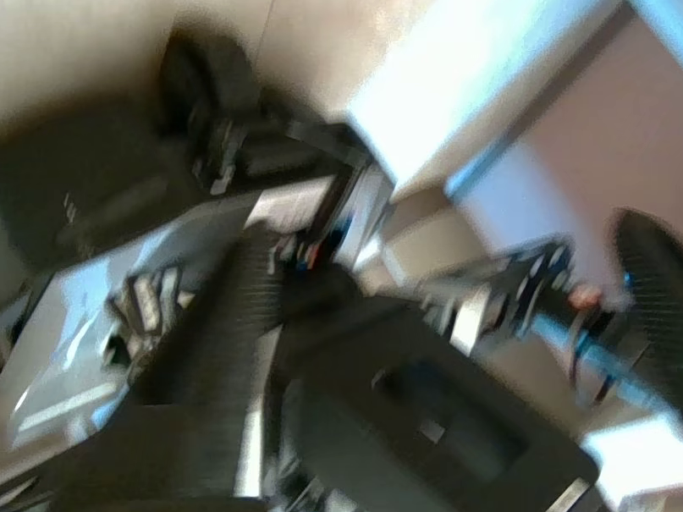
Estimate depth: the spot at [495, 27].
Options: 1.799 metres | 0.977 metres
0.977 metres
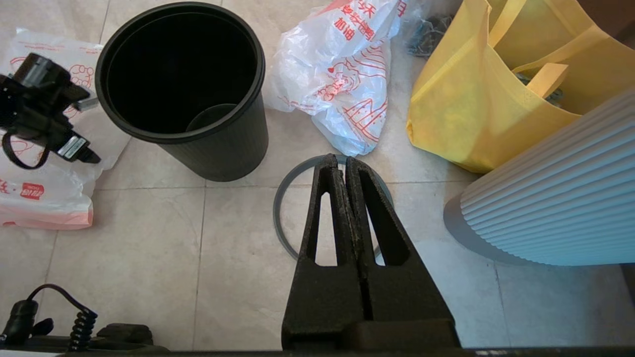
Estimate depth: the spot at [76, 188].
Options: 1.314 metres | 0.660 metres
0.660 metres
